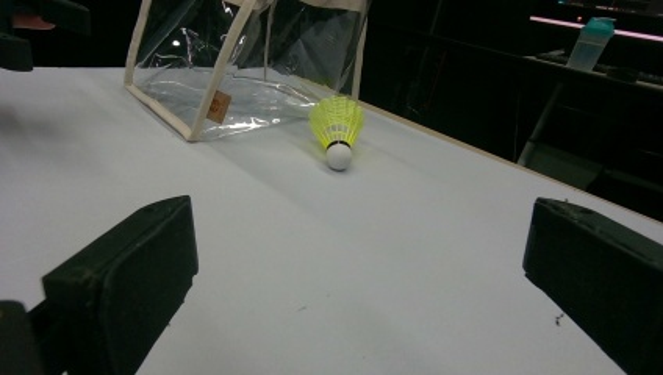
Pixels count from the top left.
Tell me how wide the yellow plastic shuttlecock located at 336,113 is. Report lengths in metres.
0.050
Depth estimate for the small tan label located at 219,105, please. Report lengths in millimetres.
350
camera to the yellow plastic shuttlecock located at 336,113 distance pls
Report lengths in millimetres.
369
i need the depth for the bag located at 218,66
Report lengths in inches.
13.4
